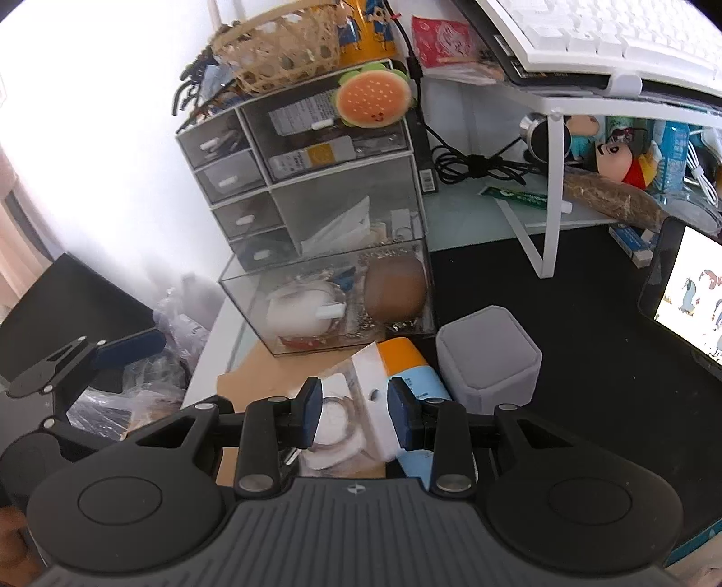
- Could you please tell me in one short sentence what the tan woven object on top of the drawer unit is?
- It is a woven basket.
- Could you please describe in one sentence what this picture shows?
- A black robotic gripper reaches over a cluttered desk with a small drawer unit, an open clear drawer, a grey box and various small items, with a keyboard on a raised stand at the upper right.
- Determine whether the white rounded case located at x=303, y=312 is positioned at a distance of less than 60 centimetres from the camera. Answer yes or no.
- Yes.
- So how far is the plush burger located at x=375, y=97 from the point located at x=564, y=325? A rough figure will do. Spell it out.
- Twenty-three centimetres.
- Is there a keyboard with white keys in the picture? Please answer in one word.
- Yes
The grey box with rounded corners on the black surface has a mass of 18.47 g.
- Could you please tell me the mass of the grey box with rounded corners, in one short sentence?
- The grey box has a mass of 18.47 g.
